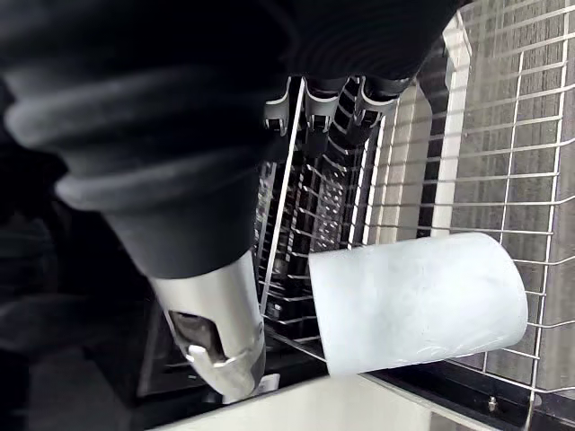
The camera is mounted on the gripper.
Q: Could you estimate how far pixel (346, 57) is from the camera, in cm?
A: 6.3 centimeters.
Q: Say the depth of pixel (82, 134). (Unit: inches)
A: 1.8 inches.
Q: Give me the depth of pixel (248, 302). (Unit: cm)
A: 7.3 centimeters.
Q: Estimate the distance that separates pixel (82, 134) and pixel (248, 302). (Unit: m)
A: 0.052 meters.
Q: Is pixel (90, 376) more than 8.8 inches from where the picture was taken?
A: No.
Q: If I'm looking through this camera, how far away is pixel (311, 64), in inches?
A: 2.5 inches.
